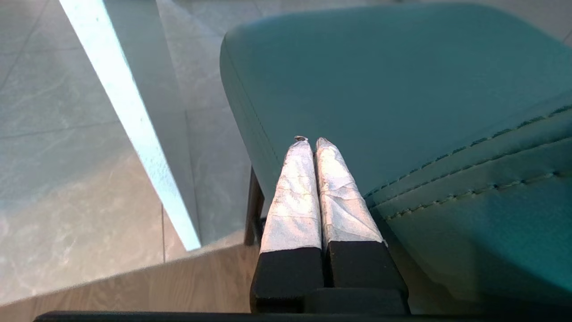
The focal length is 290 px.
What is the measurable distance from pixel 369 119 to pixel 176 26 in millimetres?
1673

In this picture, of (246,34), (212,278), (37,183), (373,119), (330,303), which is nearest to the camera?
(330,303)

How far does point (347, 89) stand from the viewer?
0.960 feet

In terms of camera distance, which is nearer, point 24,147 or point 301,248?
point 301,248

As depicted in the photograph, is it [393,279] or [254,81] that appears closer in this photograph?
[393,279]

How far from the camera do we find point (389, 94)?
0.293 m

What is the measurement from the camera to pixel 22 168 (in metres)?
0.947

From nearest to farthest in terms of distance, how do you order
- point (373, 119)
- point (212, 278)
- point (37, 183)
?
point (373, 119) < point (212, 278) < point (37, 183)

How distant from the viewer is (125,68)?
0.403 m

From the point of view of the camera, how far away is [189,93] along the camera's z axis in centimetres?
122.4

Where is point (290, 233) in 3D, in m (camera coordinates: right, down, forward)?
(0.001, 0.020, 0.085)

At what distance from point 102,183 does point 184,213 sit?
17.45 inches

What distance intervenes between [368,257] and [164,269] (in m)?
0.808

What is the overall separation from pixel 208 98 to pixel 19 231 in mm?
748

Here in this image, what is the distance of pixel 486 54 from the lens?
34.7cm

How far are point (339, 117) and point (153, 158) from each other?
15.55 inches

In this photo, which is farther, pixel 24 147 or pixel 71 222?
pixel 24 147

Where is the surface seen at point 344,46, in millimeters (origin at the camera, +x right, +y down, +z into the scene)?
(65, -138, 337)

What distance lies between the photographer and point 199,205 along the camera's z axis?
88.6 cm

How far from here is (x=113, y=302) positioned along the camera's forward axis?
699 millimetres

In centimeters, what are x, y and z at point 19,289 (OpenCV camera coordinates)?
(-67.0, 30.9, 70.8)

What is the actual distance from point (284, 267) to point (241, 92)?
0.816ft

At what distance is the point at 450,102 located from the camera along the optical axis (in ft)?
0.957
